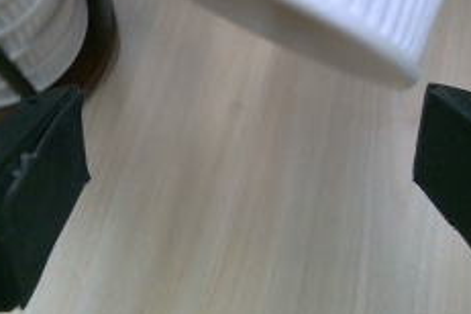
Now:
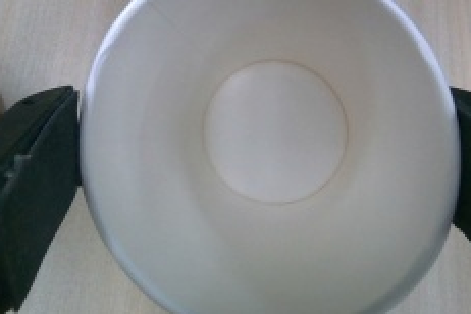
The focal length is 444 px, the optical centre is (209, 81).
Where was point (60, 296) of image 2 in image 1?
[146, 181]
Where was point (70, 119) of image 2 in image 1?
on the gripper
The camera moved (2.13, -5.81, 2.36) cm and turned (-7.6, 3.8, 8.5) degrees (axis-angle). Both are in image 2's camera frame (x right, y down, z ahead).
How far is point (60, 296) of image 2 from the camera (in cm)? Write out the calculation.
Same point in image 1: (146, 181)
Lens distortion: small
Corrected for the turn = (146, 181) rotated by (7.6, -3.8, -8.5) degrees = (128, 132)
Shift in y = 132 − 296 = -164 px
Pixels from centre = 132 − 81 = 51 px
Depth = (focal length × move down − pixels from centre × move ahead) / shift = (444 × (-5.81) − 51 × 2.36) / (-164) = (-2579.64 − 120.36) / (-164) = -2700 / (-164) = 16.5 cm
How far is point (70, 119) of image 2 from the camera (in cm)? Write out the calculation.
Same point in image 1: it moves with the camera, so can't triangulate
Depth ≈ 8.5 cm
